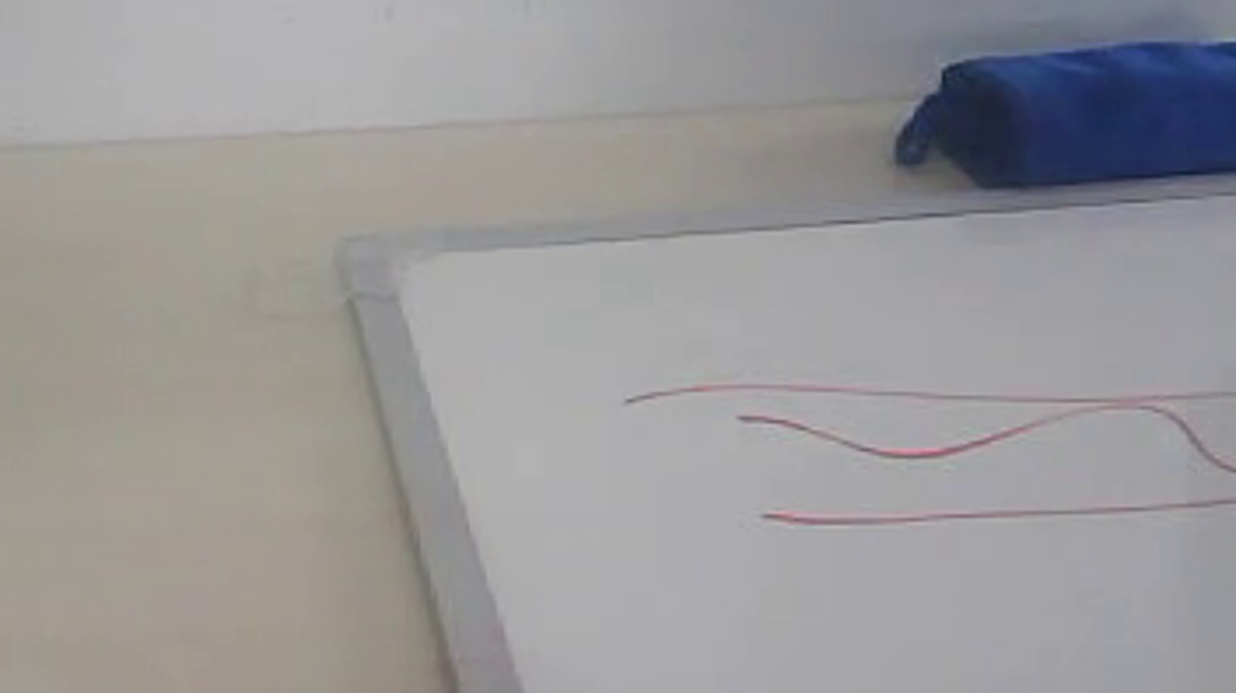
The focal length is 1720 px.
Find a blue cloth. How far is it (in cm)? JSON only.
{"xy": [1150, 110], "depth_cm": 61.8}
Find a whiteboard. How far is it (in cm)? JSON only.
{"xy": [877, 498], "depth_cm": 45.7}
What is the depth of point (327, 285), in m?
0.58
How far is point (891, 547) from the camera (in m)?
0.44
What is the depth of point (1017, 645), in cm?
40.6
